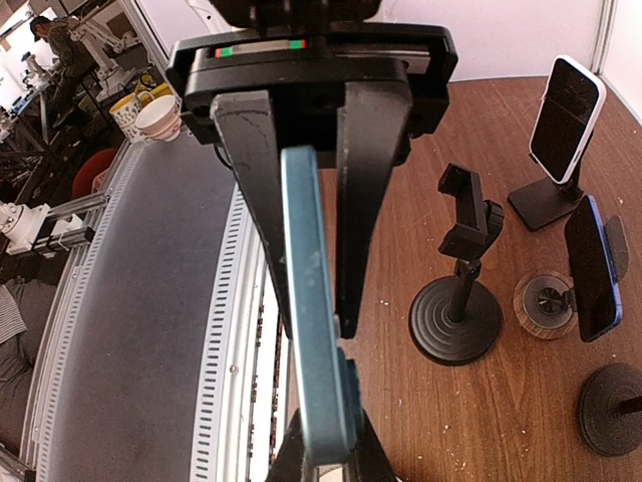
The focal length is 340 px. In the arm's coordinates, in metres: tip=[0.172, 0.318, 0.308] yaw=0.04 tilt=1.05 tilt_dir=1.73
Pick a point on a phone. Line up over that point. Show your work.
Phone: pixel (576, 94)
Going straight down, the gripper lands at: (331, 421)
Offset right in the picture ≈ 0.256 m
Offset up in the picture ≈ 0.273 m
Picture right, in the arm's axes = (cos(yaw), sin(yaw)) = (cos(0.04), sin(0.04)) = (0.999, 0.040)
Picture up, in the arm's axes = (-sin(yaw), cos(yaw)) = (-0.040, 0.999)
Move = offset right × picture right + offset up × picture up = 0.256 × (0.999, 0.040) + 0.273 × (-0.040, 0.999) = (0.245, 0.283) m
New position = tip + move = (0.172, 0.318) + (0.245, 0.283) = (0.417, 0.601) m
Length of the move = √(0.245² + 0.283²) = 0.374 m
Lined up already (within 0.02 m)? 0.374 ≥ 0.02, so no
